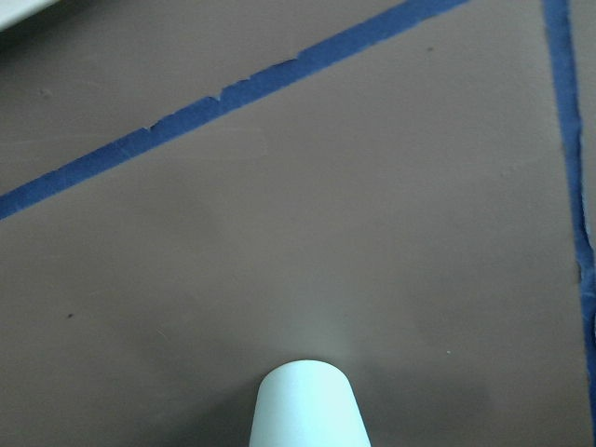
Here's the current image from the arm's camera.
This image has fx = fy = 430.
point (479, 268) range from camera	0.23 meters.
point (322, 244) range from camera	0.22 meters.
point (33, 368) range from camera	0.25 meters.
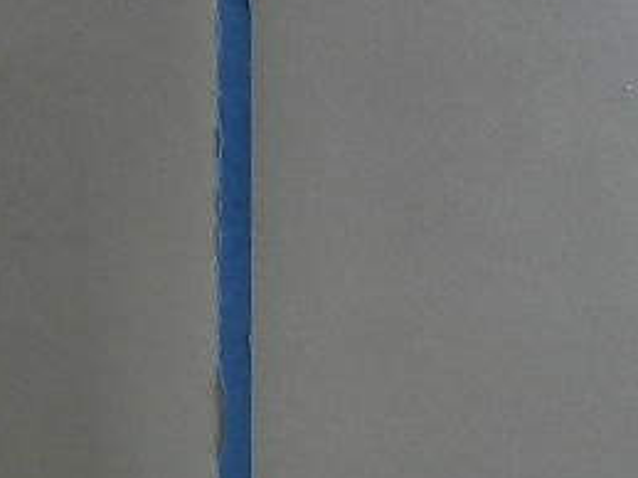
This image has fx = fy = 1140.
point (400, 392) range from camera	0.35 meters.
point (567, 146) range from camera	0.34 meters.
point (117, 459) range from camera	0.35 meters.
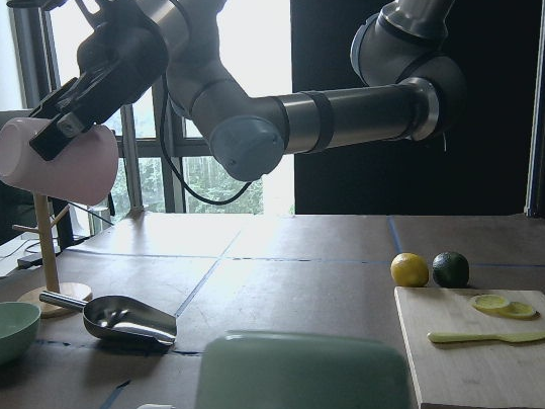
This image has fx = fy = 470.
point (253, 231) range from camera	1.30 meters.
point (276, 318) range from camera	0.78 meters.
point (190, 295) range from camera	0.89 meters.
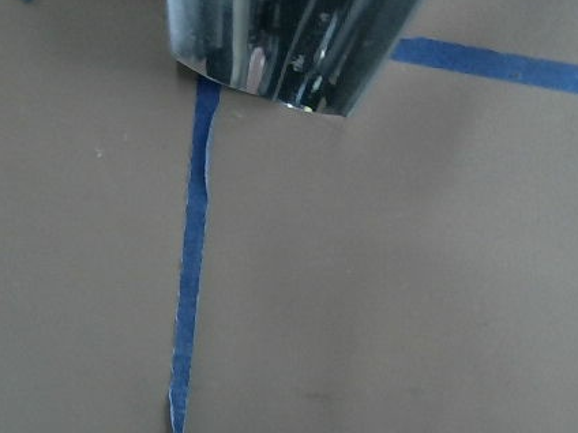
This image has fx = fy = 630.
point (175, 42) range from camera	0.23 meters.
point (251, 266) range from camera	0.29 meters.
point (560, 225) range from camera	0.25 meters.
